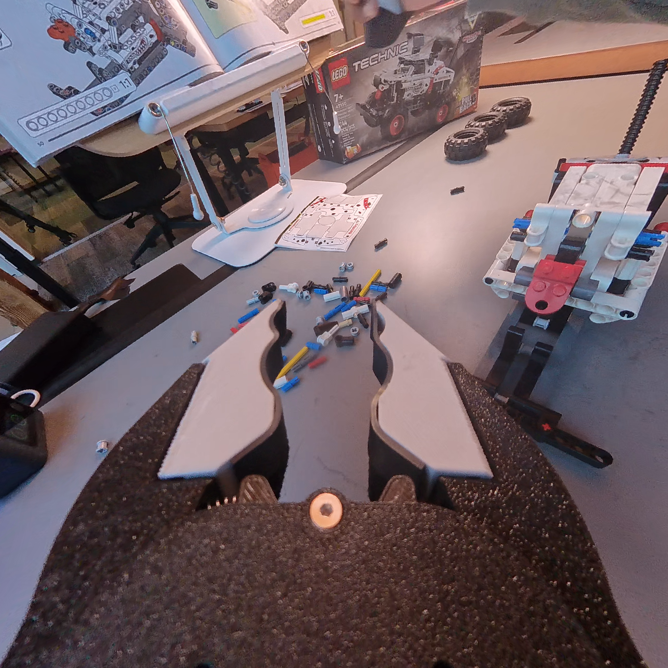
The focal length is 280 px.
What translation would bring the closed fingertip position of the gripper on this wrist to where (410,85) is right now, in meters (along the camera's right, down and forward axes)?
(0.123, -0.387, 0.300)

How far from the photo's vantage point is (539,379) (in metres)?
0.179

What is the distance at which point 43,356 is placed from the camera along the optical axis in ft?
1.004

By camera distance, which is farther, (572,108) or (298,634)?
(572,108)

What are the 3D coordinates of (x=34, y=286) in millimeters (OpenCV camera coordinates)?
(-2526, -401, 2365)

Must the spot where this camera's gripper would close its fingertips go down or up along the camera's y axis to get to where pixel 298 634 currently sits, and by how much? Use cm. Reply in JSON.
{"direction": "down", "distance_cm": 5.6}

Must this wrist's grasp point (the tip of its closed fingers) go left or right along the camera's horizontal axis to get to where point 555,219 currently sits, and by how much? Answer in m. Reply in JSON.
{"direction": "right", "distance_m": 0.104}

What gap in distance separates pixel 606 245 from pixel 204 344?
30.3 centimetres

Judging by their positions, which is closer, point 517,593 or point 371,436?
point 517,593

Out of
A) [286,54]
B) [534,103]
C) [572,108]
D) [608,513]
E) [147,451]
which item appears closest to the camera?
[147,451]

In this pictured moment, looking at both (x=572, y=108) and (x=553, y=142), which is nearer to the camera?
(x=553, y=142)

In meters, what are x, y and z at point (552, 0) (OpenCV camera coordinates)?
(0.176, -0.268, 0.226)

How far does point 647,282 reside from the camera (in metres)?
0.140

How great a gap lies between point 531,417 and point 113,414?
1.056 ft

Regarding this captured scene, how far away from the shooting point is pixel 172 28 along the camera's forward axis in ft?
0.837

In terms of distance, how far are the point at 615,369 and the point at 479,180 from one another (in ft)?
0.927

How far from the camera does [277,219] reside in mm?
412

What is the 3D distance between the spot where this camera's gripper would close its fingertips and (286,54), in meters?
0.335

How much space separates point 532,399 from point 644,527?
0.223 ft

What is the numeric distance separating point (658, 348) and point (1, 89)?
498 millimetres

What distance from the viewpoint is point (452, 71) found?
0.458m

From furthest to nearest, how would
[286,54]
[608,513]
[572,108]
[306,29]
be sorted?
1. [572,108]
2. [306,29]
3. [286,54]
4. [608,513]

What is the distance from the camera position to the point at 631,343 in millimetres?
179

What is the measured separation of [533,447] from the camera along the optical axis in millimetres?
68

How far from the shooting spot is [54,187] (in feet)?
12.798

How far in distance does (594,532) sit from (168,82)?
44.3cm

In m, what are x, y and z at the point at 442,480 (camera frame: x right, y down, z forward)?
(0.024, 0.033, 0.062)
